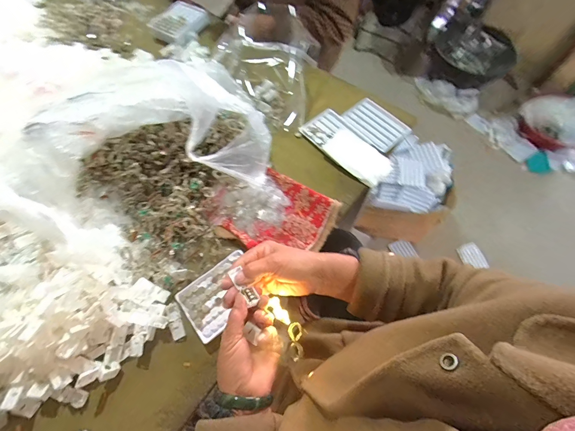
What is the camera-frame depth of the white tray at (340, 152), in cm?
59.9
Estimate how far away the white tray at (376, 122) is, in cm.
63.0
